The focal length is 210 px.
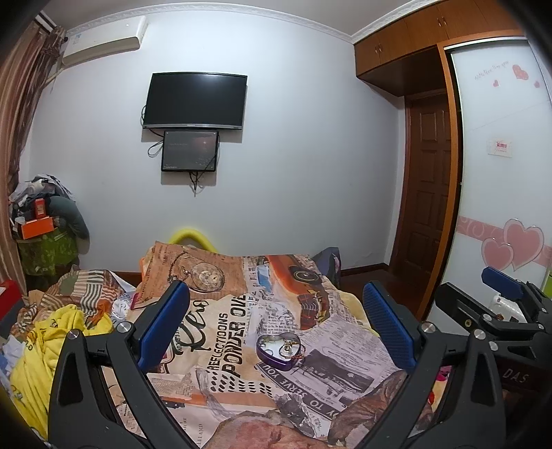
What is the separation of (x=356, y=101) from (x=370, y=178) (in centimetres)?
77.7

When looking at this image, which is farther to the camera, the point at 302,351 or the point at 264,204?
the point at 264,204

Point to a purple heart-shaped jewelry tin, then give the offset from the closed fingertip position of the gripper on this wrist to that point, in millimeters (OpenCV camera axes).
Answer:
(280, 352), offset (9, 255, 282)

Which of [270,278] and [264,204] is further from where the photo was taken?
[264,204]

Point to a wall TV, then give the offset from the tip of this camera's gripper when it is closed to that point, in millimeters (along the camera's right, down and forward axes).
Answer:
(194, 100), offset (-573, -888, 1101)

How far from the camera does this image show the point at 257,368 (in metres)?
0.374

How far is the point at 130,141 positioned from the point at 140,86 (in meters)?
0.449

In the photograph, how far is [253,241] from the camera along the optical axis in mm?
1685

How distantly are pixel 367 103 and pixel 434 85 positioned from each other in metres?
0.764

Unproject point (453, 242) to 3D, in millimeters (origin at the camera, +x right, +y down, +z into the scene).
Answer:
(1078, 122, 956)

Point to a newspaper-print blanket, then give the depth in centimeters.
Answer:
(220, 325), 48.5 centimeters

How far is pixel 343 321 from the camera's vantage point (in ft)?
1.812

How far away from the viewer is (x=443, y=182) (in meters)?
1.486

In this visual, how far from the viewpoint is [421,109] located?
1601mm

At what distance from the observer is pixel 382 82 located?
1.610 meters

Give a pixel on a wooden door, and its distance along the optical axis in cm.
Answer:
[431, 193], 164.1 cm

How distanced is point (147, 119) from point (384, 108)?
2.225 m

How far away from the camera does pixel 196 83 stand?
119.9 centimetres

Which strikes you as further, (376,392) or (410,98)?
(410,98)

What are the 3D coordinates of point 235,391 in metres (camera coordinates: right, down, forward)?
(-0.072, 0.298, 0.282)

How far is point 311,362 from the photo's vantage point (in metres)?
0.394
